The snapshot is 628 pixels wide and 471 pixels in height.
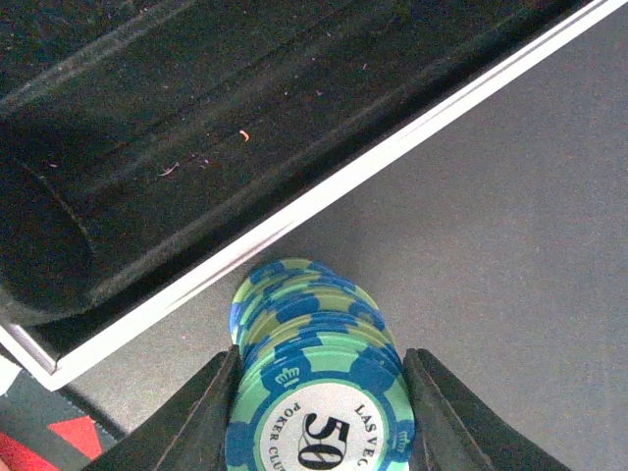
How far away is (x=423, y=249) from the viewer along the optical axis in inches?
5.00

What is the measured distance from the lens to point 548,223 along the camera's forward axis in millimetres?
132

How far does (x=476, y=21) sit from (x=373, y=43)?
0.026m

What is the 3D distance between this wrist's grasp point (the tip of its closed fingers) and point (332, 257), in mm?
38

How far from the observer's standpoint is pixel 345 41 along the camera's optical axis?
10.2 centimetres

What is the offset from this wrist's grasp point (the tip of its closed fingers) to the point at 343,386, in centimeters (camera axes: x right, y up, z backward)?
(0.4, 0.4, 2.0)

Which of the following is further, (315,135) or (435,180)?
(435,180)

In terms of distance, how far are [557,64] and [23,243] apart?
156mm

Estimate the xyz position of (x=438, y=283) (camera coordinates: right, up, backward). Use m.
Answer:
(0.043, -0.016, -0.130)

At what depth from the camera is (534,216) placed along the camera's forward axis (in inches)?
5.15

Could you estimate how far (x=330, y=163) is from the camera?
0.282 ft

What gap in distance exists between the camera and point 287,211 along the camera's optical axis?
8.0 cm

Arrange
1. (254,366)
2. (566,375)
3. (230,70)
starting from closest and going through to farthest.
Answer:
1. (254,366)
2. (230,70)
3. (566,375)

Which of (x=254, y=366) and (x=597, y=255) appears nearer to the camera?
(x=254, y=366)

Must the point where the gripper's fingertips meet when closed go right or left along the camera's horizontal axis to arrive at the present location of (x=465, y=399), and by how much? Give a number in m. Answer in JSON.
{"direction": "right", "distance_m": 0.024}

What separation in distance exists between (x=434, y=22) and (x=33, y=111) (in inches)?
3.93

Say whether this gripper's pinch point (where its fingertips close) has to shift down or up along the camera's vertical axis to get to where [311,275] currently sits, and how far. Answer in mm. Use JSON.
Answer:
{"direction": "up", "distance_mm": 23}

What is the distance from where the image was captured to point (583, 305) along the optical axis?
140mm

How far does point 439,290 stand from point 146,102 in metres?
0.105

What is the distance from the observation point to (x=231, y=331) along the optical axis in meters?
0.117

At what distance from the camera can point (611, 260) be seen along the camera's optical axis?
138 millimetres

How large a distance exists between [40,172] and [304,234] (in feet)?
0.234

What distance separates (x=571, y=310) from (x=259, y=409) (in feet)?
0.409

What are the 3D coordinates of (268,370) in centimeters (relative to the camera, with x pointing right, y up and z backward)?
(-0.8, -2.6, -7.4)

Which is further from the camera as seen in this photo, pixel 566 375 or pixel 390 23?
pixel 566 375

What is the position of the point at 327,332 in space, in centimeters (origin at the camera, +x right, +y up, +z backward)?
(0.4, -2.0, -7.9)

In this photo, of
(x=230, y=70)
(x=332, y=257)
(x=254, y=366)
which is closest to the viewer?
(x=254, y=366)
